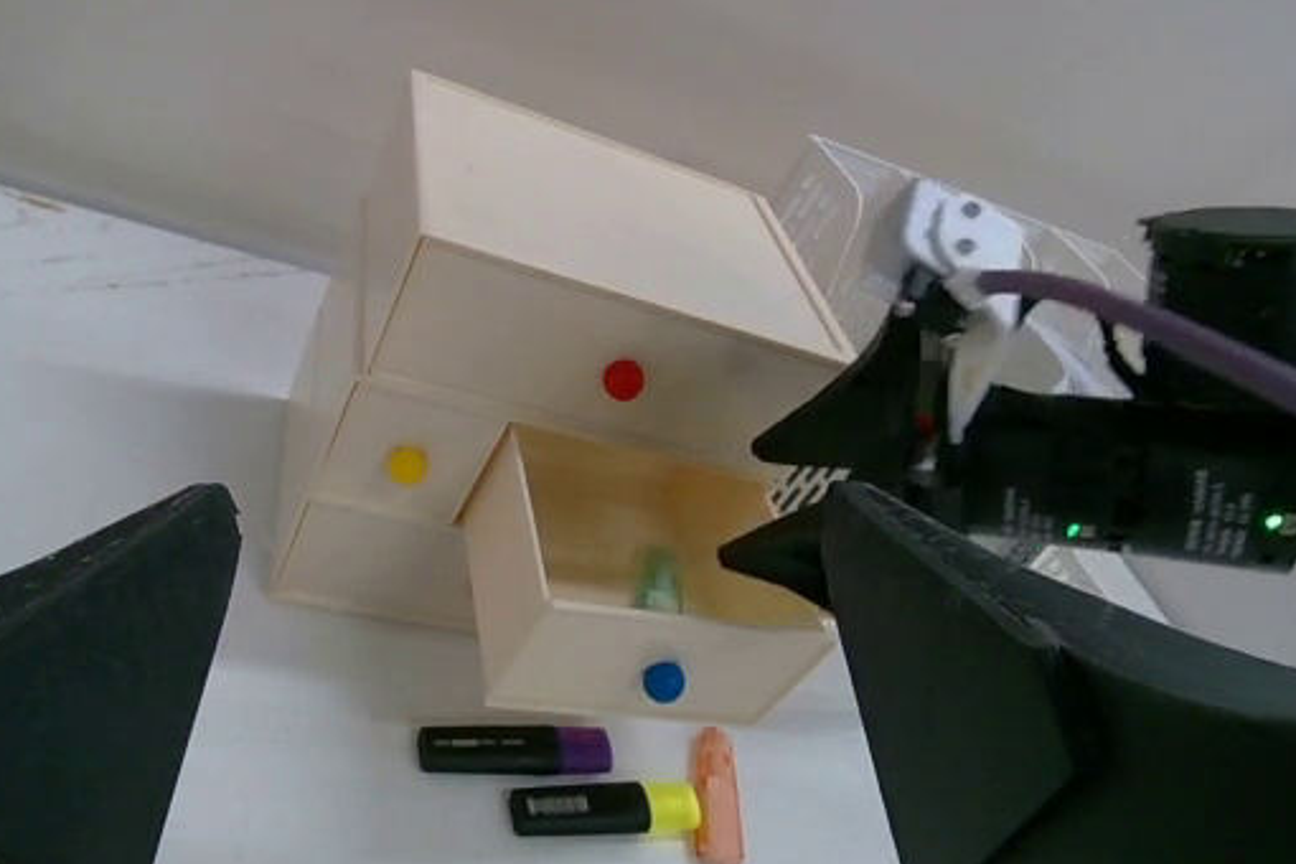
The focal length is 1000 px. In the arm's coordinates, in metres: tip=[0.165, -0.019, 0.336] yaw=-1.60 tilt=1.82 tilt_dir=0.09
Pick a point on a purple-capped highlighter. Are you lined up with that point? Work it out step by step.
Purple-capped highlighter: pixel (517, 748)
Where the gripper would land if lowered straight down: below the image
Error right in the image ~ 0.123 m
Error up in the image ~ 0.199 m
Image right, in the arm's axes = (cos(yaw), sin(yaw)) = (cos(-1.60), sin(-1.60)) = (-0.029, -1.000)
Image up, in the arm's axes = (-sin(yaw), cos(yaw)) = (1.000, -0.029)
Move = error right * image right + error up * image up = 0.123 * (-0.029, -1.000) + 0.199 * (1.000, -0.029) = (0.195, -0.129) m
New position = tip + move = (0.165, -0.019) + (0.195, -0.129) = (0.360, -0.148) m
Length of the move = sqrt(0.195**2 + (-0.129)**2) = 0.234 m
Lined up (within 0.02 m)? 0.234 >= 0.02, so no
